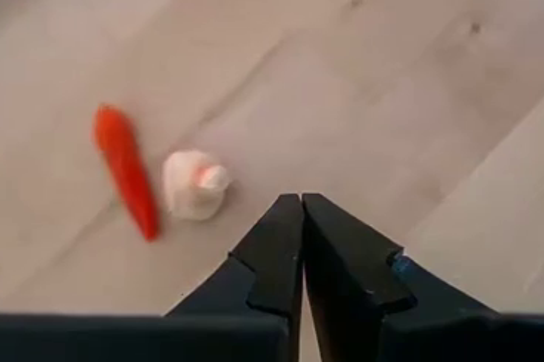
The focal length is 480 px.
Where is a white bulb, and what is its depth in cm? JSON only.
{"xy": [192, 183], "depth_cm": 18.8}
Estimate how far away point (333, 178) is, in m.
0.195
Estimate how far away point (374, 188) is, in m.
0.193
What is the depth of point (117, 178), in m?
0.195
